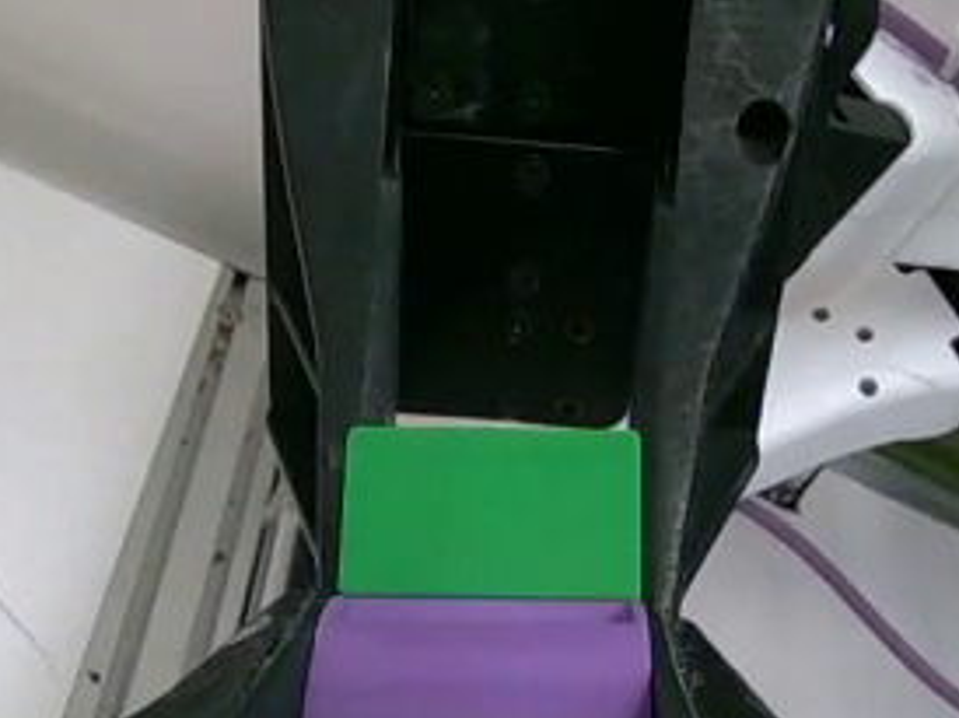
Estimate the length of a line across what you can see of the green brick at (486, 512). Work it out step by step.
True size ≈ 3.1 cm
Edge pixels: (345, 511), (639, 515)
Size in pixels = √((639 − 345)² + (515 − 511)²) = 294 px
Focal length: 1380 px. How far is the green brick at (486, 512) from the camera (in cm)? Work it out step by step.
Depth = focal length × true size ÷ size in pixels = 1380 × 3.1 ÷ 294 = 14.6 cm
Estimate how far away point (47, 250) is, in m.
0.686
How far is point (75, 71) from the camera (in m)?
0.721
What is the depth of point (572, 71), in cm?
19.8
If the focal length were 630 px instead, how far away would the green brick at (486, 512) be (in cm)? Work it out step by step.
Depth = focal length × true size ÷ size in pixels = 630 × 3.1 ÷ 294 = 6.6 cm
